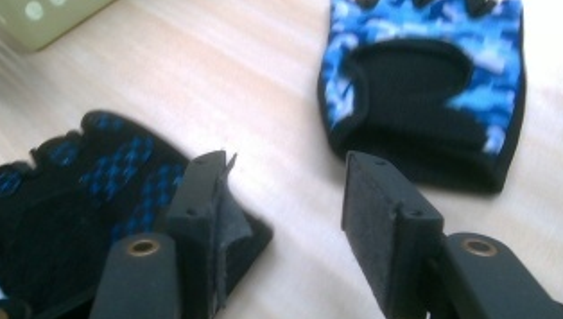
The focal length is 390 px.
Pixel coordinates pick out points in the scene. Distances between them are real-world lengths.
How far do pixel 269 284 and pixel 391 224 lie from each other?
0.074 m

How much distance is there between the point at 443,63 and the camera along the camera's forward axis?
175mm

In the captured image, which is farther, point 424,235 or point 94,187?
point 94,187

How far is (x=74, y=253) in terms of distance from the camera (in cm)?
13.1

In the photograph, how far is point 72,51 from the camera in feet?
0.697

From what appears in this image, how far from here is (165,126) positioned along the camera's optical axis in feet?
0.585

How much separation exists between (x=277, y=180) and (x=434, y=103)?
69 mm

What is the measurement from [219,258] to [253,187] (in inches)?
3.34

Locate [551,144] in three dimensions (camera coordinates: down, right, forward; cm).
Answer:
(-0.6, 10.6, 16.1)

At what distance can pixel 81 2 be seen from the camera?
217 mm

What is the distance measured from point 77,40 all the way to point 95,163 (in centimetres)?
10.3

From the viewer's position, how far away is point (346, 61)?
172 millimetres

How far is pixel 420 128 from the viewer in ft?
0.484

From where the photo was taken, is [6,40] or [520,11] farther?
[6,40]

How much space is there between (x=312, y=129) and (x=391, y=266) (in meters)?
0.102

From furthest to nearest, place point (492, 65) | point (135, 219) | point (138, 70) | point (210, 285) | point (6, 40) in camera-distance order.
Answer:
point (6, 40) > point (138, 70) > point (492, 65) > point (135, 219) > point (210, 285)

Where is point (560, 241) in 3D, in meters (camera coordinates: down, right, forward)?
(0.028, 0.095, 0.140)

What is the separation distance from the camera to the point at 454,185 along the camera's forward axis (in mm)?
151

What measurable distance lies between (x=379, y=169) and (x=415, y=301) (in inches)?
1.14

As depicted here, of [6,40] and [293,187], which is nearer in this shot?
[293,187]

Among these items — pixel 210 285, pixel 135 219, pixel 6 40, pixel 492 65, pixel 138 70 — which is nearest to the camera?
pixel 210 285

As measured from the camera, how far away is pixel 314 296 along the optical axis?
0.440 feet

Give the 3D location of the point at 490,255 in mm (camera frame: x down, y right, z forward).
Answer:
(16, 35, 69)
